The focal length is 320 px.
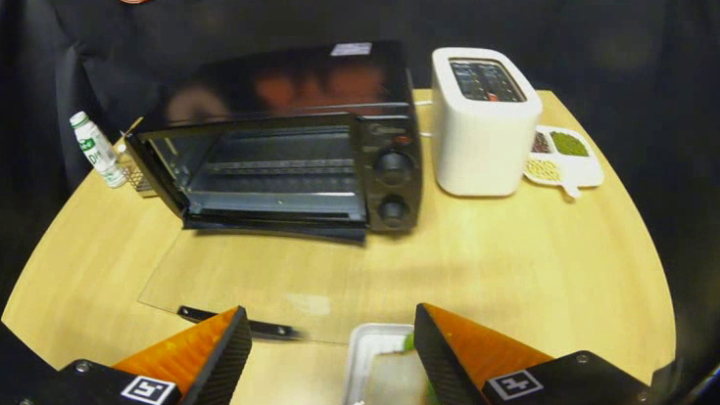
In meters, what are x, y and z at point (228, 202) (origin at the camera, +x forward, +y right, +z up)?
(0.398, -0.172, -0.001)

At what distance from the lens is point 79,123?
1.290 ft

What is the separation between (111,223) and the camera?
1.430 feet

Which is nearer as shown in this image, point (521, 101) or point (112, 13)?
point (521, 101)

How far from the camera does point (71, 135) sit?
0.682m

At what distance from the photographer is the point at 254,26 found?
1.993 feet

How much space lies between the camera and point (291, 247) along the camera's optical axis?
1.276 feet

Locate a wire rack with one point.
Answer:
[278,164]

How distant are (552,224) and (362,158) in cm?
27.4

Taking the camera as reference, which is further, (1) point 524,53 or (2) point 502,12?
(1) point 524,53

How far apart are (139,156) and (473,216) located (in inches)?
16.48

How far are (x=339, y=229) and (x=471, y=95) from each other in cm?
23.3

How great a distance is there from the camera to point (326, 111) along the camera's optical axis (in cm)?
26.3

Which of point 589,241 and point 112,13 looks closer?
point 589,241

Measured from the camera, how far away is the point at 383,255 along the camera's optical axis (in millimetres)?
371

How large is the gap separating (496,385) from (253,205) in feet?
1.213

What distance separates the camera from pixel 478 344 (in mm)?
106

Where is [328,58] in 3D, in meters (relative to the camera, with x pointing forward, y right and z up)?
(0.352, -0.035, 0.201)
